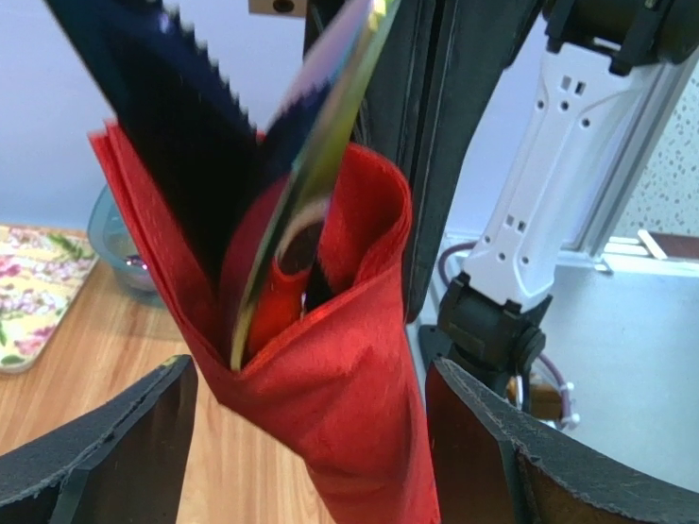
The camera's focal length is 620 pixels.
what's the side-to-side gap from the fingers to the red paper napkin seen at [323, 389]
With respect to the gripper tips, the lateral displacement of the red paper napkin is 0.003 meters right.
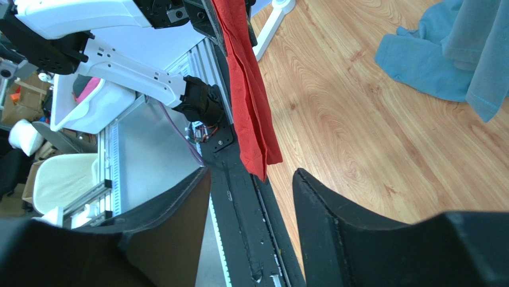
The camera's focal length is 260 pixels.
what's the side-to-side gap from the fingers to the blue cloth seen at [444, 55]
With respect to the gripper tips, the lateral displacement of the blue cloth is 0.276 meters right.
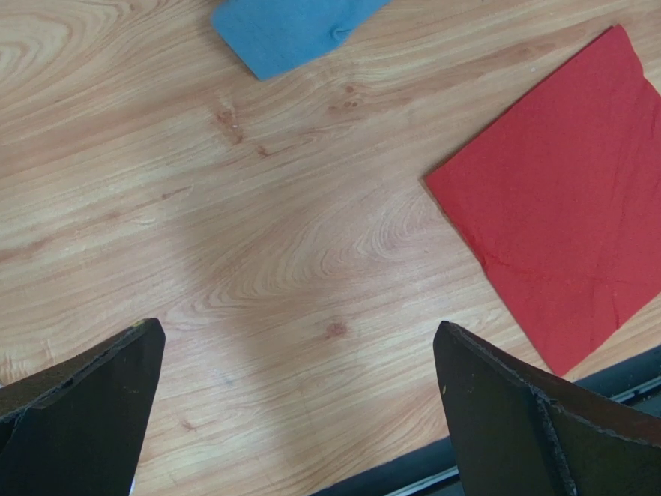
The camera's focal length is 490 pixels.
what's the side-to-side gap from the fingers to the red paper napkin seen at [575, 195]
With respect to the gripper tips, the lateral displacement of the red paper napkin is 0.217 meters right.
